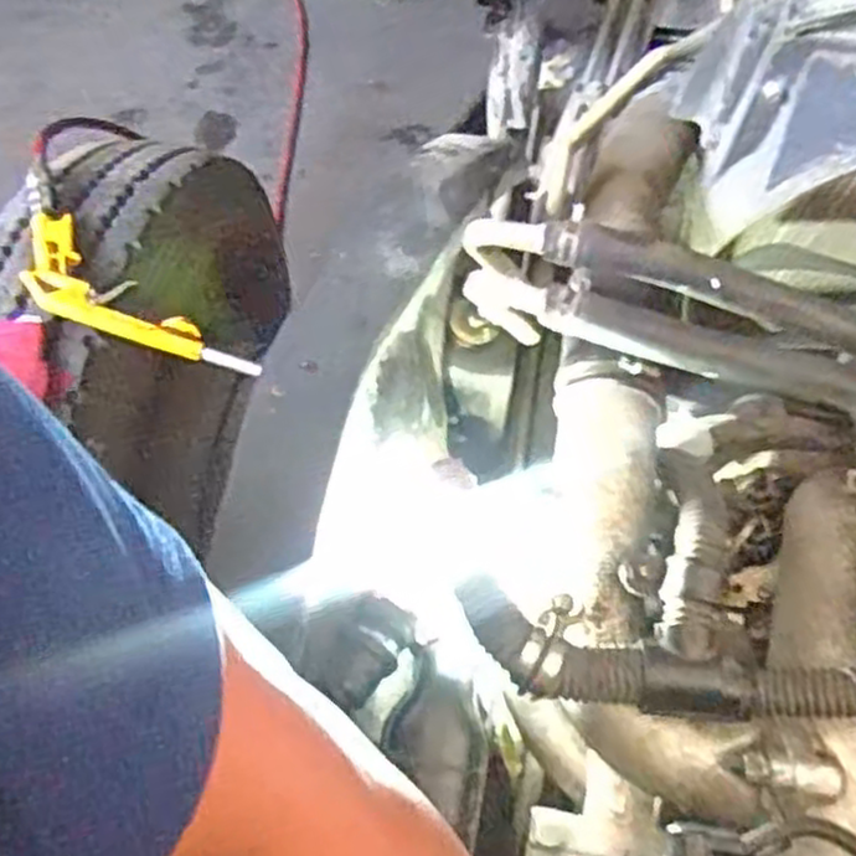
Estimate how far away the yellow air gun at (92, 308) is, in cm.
77.4
